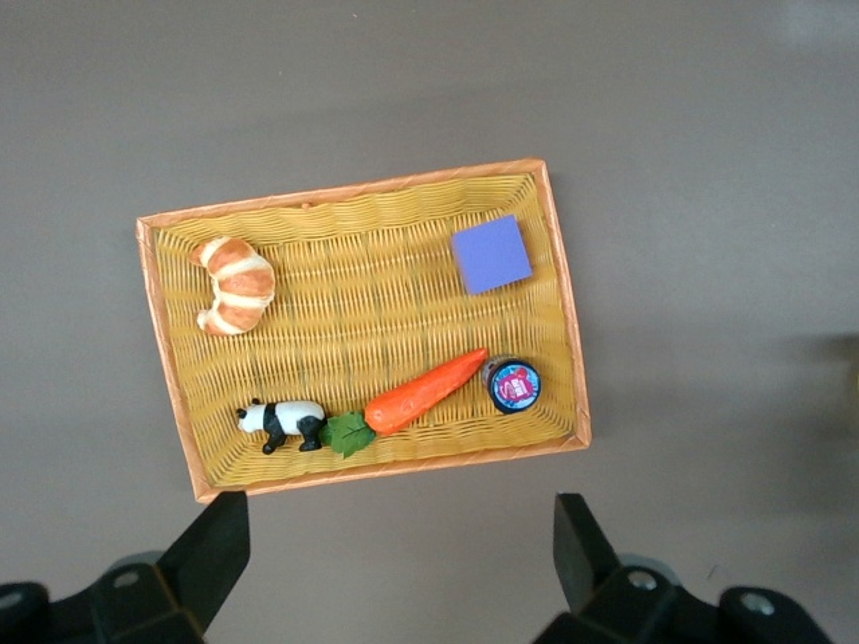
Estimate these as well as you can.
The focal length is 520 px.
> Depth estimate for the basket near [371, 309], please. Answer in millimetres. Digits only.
555
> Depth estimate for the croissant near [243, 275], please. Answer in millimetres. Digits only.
504
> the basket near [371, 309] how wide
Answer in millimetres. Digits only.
279
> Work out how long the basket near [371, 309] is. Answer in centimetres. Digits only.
39.5
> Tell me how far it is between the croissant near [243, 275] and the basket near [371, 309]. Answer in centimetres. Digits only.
13.2
